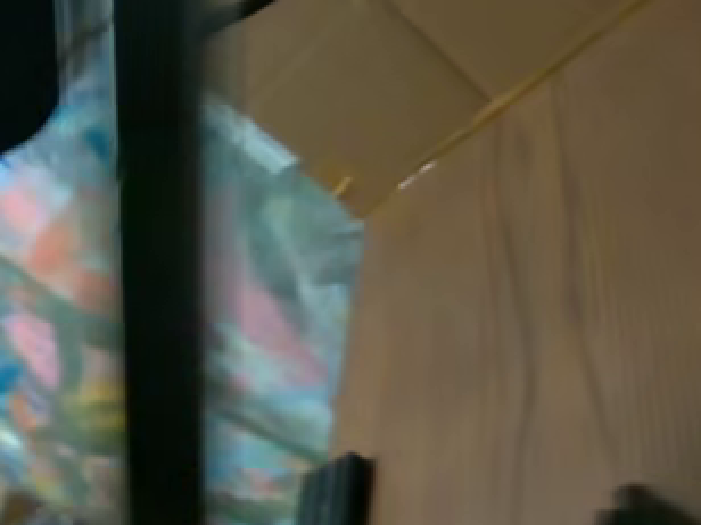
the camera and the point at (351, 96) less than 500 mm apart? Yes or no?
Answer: no
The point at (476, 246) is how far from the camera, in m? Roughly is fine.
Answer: Around 0.63 m.
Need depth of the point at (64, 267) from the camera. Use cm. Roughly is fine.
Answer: The point at (64, 267) sits about 103 cm away.
